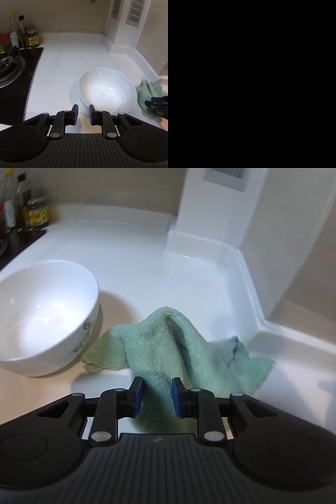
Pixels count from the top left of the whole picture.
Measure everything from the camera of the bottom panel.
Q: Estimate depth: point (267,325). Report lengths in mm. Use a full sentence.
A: The distance between the camera and point (267,325) comes out to 195 mm.
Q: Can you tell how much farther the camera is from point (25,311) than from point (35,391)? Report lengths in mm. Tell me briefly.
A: The range offset of point (25,311) beyond point (35,391) is 36 mm.
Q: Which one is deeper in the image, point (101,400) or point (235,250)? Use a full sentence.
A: Between point (235,250) and point (101,400), the more distant from the lens is point (235,250).
